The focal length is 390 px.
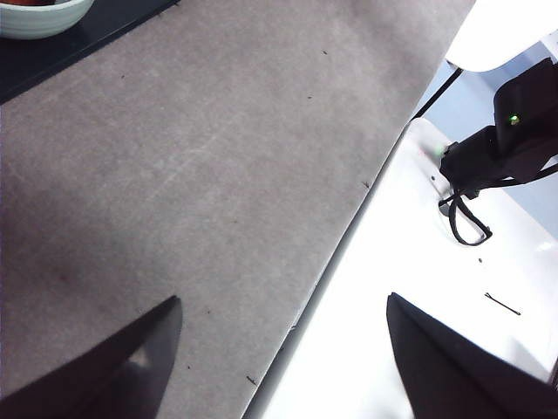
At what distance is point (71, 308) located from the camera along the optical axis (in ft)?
0.795

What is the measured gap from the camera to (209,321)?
280 mm

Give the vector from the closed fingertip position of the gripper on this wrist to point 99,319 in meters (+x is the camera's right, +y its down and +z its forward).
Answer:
(-0.117, 0.039, 0.125)

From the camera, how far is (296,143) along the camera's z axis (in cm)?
37.7

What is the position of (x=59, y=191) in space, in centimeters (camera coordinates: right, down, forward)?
(-14.8, -1.2, 26.2)

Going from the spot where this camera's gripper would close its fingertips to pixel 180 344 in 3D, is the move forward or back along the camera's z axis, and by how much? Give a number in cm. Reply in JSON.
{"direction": "forward", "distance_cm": 14.3}

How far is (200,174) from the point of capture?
1.037ft

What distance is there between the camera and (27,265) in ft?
0.785

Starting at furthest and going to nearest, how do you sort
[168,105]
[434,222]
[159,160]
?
1. [434,222]
2. [168,105]
3. [159,160]

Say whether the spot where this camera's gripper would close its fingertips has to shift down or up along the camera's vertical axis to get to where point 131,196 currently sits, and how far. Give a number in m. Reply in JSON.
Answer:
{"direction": "up", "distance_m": 0.039}

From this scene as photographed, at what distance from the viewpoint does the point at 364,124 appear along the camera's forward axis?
0.435 m

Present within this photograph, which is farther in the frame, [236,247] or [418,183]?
[418,183]

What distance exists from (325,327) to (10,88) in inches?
11.24

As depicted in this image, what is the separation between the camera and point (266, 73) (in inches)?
15.33

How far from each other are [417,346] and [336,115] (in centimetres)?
34.9

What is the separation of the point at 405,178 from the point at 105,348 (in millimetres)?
390

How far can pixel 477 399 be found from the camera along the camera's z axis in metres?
0.073

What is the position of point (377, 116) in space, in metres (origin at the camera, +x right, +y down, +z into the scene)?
(0.105, -0.106, 0.450)

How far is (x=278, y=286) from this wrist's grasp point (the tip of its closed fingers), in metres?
0.196

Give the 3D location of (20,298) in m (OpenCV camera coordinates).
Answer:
(-0.155, 0.051, 0.232)

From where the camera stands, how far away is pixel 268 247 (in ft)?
1.061

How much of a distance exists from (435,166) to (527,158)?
0.102m

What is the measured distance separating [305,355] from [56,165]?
22.4 centimetres

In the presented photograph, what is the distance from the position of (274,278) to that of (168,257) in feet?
0.277

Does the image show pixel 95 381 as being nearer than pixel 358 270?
Yes

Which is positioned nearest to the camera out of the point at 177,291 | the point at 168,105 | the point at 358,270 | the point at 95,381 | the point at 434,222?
the point at 95,381

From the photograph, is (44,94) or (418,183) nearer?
(44,94)
